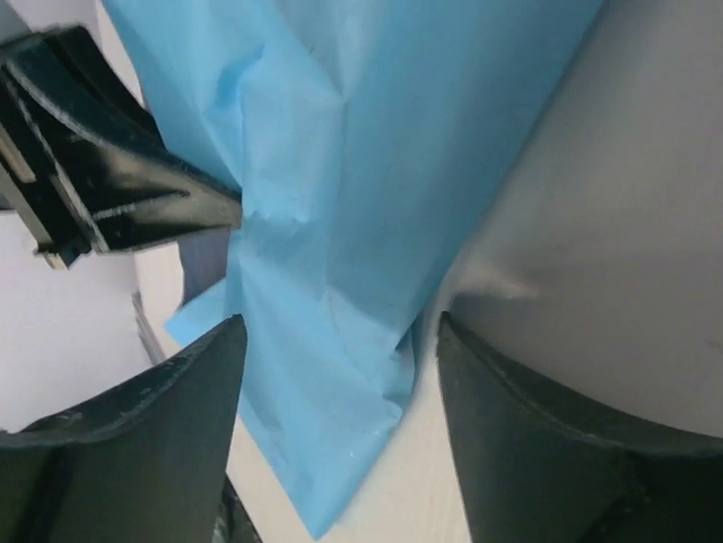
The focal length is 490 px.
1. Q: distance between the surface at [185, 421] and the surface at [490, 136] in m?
0.096 metres
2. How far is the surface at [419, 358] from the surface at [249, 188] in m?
0.105 metres
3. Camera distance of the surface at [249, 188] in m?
0.213 metres
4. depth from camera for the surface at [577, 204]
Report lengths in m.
0.111 metres
